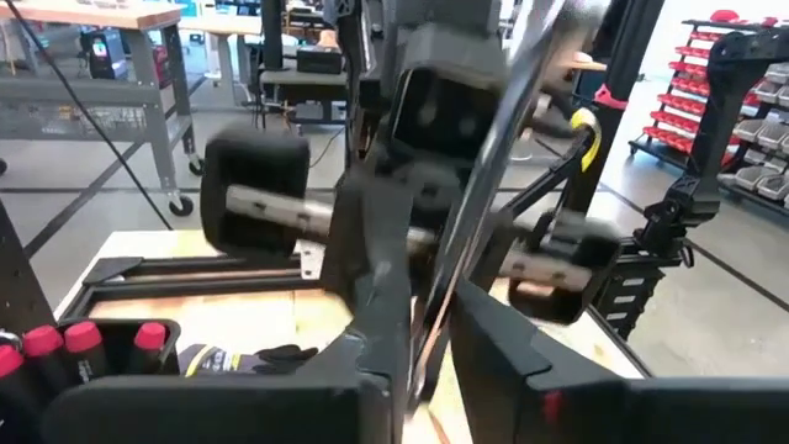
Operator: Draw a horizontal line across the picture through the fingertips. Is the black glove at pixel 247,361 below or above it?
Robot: Below.
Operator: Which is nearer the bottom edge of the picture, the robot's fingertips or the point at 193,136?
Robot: The robot's fingertips.
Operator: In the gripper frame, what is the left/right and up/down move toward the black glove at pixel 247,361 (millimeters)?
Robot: Left by 181 mm, down by 242 mm.
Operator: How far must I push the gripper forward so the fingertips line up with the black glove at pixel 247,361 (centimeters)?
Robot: 27.2 cm.
